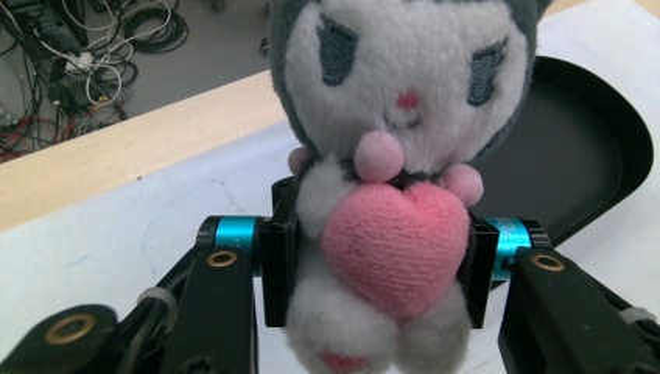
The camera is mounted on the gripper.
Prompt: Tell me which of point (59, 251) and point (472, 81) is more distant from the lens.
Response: It would be point (59, 251).

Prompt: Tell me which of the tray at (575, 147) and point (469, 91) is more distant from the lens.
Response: It would be the tray at (575, 147).

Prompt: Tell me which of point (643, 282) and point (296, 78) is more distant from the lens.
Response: It would be point (643, 282).

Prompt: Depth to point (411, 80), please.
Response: About 0.065 m.

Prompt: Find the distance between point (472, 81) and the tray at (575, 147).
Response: It comes to 0.304 m.

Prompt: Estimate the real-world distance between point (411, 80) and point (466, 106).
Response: That's roughly 0.013 m.

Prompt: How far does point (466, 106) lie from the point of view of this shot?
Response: 0.069 m.

